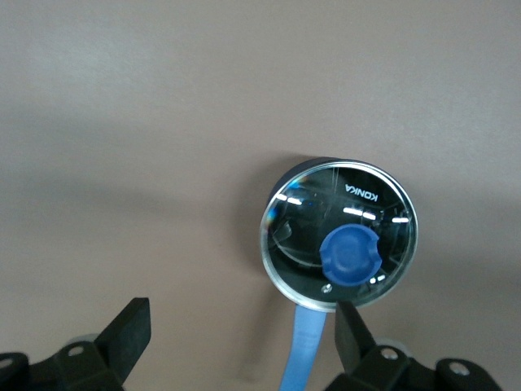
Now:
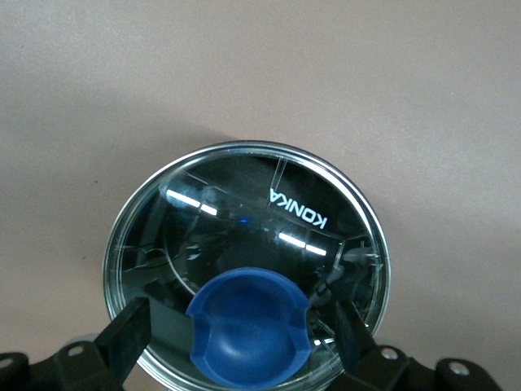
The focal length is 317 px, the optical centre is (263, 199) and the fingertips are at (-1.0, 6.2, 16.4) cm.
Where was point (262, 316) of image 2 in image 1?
[355, 250]
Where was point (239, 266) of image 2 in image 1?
[340, 225]
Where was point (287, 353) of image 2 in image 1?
[370, 264]
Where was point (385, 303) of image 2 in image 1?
[415, 247]
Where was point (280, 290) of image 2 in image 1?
[362, 235]
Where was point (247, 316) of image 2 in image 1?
[347, 249]
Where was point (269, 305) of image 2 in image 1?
[357, 243]
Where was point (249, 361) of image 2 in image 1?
[352, 273]
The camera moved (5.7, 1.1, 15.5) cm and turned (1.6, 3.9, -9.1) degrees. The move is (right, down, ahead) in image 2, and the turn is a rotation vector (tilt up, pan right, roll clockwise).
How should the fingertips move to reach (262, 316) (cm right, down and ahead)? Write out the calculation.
Match in image 1: (355, 250)
Lens distortion: small
Corrected for the turn = (355, 250) rotated by (-1.6, -3.9, 9.1) degrees = (323, 270)
Disparity in x = 323 - 262 = 61 px
Pixels from centre = 323 - 263 = 60 px
Depth = (focal length · move right - pixels from centre · move ahead) / disparity = (317 · 5.7 - 60 · 15.5) / 61 = (1806.9 - 930) / 61 = 876.9 / 61 = 14.4 cm
Right of the camera = (x - centre x) · depth / focal length = (262 - 263) · 14.4 / 317 = 0.0 cm
Down from the camera = (y - centre y) · depth / focal length = (316 - 199) · 14.4 / 317 = 5.3 cm
Offset = (right, down, depth) - fingertips = (0.0, 5.3, 14.4) - (-1.0, 6.2, 16.4) = (1.0, -0.9, -2.0) cm
Would the fingertips close on that exact spot? maybe
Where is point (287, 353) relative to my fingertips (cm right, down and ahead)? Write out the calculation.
Match in image 1: (370, 264)
Lens distortion: small
Corrected for the turn = (370, 264) rotated by (-1.6, -3.9, 9.1) degrees = (335, 286)
Disparity in y = 286 - 353 = -67 px
Pixels from centre = 286 - 199 = 87 px
Depth = (focal length · move down - pixels from centre · move ahead) / disparity = (317 · 1.1 - 87 · 15.5) / (-67) = (348.7 - 1348.5) / (-67) = -999.8 / (-67) = 14.9 cm
Right of the camera = (x - centre x) · depth / focal length = (287 - 263) · 14.9 / 317 = 1.1 cm
Down from the camera = (y - centre y) · depth / focal length = (353 - 199) · 14.9 / 317 = 7.2 cm
Offset = (right, down, depth) - fingertips = (1.1, 7.2, 14.9) - (-1.0, 6.2, 16.4) = (2.1, 1.0, -1.5) cm
Would the fingertips close on that exact spot? maybe
